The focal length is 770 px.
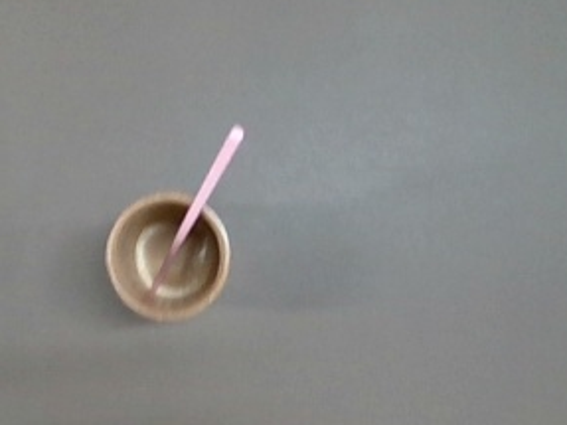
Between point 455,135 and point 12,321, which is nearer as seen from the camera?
point 12,321

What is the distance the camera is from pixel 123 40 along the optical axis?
2.019 ft

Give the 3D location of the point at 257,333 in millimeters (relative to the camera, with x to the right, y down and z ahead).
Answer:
(-22, 98, 617)

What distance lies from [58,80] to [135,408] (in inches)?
10.70

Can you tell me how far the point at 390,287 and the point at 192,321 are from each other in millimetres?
162

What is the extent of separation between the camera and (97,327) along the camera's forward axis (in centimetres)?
60.4

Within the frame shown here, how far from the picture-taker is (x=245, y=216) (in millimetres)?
619

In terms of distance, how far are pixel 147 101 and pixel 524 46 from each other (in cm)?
30.1

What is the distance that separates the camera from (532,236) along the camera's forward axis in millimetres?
642

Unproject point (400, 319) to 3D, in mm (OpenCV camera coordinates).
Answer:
(93, 87, 628)

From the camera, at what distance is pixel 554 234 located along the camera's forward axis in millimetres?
643

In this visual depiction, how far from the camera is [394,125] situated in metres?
0.63

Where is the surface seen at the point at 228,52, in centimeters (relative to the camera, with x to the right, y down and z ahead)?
(-4.6, -12.5, 62.3)

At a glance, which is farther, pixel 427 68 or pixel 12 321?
pixel 427 68

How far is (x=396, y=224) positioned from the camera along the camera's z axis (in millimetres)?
631

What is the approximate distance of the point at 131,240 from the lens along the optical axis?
542 millimetres

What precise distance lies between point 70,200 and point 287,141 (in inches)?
7.10

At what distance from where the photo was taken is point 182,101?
0.62 metres

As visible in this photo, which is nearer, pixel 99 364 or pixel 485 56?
pixel 99 364

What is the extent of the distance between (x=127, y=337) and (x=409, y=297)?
231 mm

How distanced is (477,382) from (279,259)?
0.19 meters
